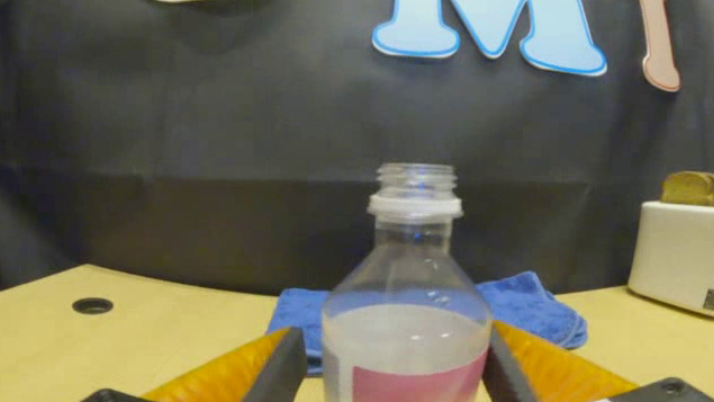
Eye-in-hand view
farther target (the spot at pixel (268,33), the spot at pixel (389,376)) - The spot at pixel (268,33)
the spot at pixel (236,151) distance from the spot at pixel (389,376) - 44.2 centimeters
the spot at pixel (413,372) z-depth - 10.1 centimeters
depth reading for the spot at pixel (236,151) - 48.1 centimeters
